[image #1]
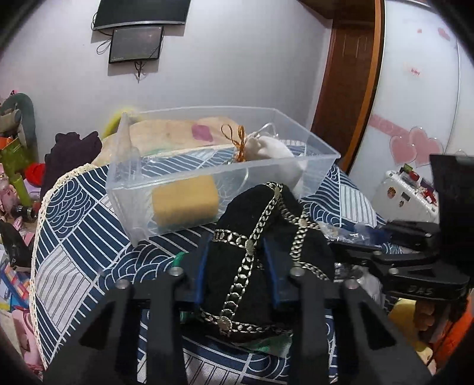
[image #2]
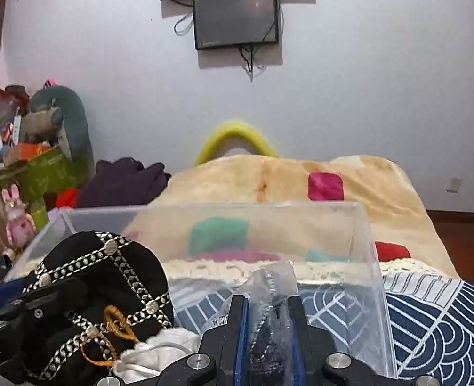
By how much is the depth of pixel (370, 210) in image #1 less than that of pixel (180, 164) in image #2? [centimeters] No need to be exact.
141 cm
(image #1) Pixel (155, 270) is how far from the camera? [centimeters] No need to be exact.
approx. 14 cm
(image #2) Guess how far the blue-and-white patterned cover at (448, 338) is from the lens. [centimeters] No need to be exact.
approx. 13 cm
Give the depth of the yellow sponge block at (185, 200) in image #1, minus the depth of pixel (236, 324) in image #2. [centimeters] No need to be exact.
6 cm
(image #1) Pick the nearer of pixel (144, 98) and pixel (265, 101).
pixel (144, 98)
